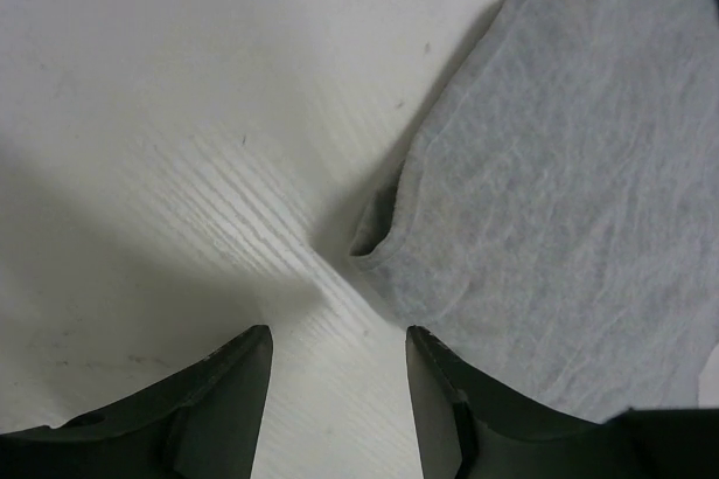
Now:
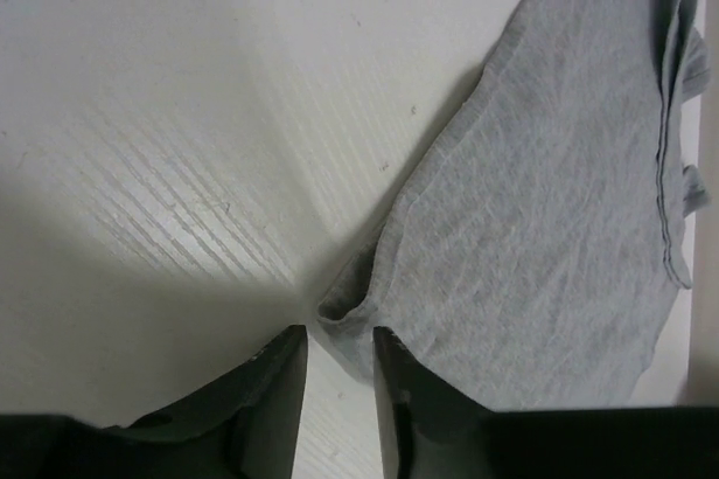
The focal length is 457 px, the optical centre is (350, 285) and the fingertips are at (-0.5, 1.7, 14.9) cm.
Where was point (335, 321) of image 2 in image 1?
[364, 255]
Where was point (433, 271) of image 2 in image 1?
[459, 213]
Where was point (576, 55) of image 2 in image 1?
out of view
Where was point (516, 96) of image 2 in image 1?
[538, 29]
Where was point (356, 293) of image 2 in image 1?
[381, 225]
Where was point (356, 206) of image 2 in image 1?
[372, 143]
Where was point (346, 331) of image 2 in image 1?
[377, 267]
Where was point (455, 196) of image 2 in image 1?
[478, 137]
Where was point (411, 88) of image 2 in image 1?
[424, 25]
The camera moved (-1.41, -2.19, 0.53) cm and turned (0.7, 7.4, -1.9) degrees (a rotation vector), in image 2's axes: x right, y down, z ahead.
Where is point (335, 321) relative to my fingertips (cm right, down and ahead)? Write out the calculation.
Same point in image 1: (364, 255)
Lens distortion: small
Without the rotation = (364, 255) rotated by (-0.7, -7.4, 1.9) degrees = (306, 260)
Disparity in y = 260 - 321 = -61 px
Pixels from centre = 260 - 285 = -25 px
Depth = (focal length * move down - pixels from centre * move ahead) / disparity = (457 * (-2.19) - (-25) * 0.53) / (-61) = (-1000.83 - (-13.25)) / (-61) = -987.58 / (-61) = 16.2 cm
Right of the camera = (x - centre x) * depth / focal length = (335 - 350) * 16.2 / 457 = -0.5 cm
Down from the camera = (y - centre y) * depth / focal length = (321 - 285) * 16.2 / 457 = 1.3 cm
Offset = (right, down, depth) - fingertips = (-0.5, 1.3, 16.2) - (-0.5, 1.7, 14.9) = (0.0, -0.4, 1.3) cm
Between the fingers? maybe
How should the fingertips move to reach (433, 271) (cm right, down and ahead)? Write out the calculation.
Same point in image 1: (459, 213)
Lens distortion: small
Without the rotation = (459, 213) rotated by (-0.7, -7.4, 1.9) degrees = (400, 223)
Disparity in y = 223 - 271 = -48 px
Pixels from centre = 223 - 285 = -62 px
Depth = (focal length * move down - pixels from centre * move ahead) / disparity = (457 * (-2.19) - (-62) * 0.53) / (-48) = (-1000.83 - (-32.86)) / (-48) = -967.97 / (-48) = 20.2 cm
Right of the camera = (x - centre x) * depth / focal length = (433 - 350) * 20.2 / 457 = 3.7 cm
Down from the camera = (y - centre y) * depth / focal length = (271 - 285) * 20.2 / 457 = -0.6 cm
Offset = (right, down, depth) - fingertips = (3.7, -0.6, 20.2) - (-0.5, 1.7, 14.9) = (4.2, -2.3, 5.3) cm
Between the fingers? no
